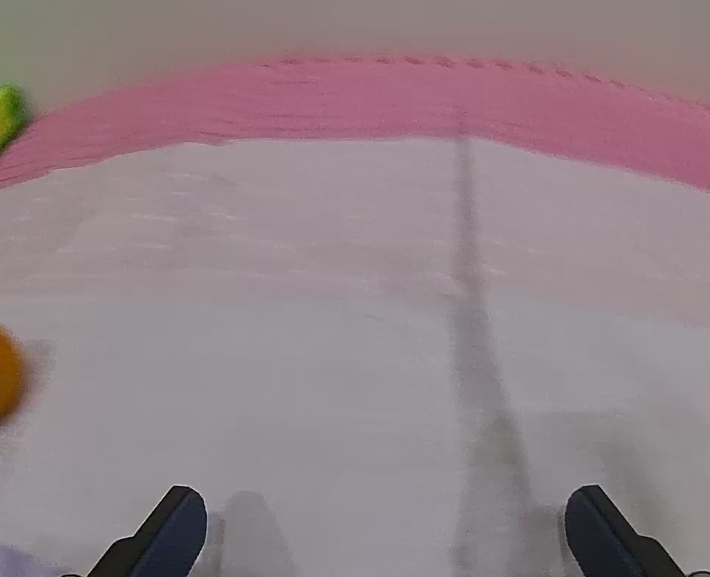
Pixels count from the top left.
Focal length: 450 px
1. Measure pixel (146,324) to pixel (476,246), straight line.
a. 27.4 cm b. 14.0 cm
b. 14.0 cm
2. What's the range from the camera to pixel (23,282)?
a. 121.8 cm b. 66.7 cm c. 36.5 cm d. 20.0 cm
d. 20.0 cm
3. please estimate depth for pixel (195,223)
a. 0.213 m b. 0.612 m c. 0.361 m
a. 0.213 m
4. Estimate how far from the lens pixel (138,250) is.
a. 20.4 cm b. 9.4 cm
a. 20.4 cm
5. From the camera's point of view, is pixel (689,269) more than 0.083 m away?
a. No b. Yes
b. Yes
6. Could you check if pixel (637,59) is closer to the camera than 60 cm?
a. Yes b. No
a. Yes
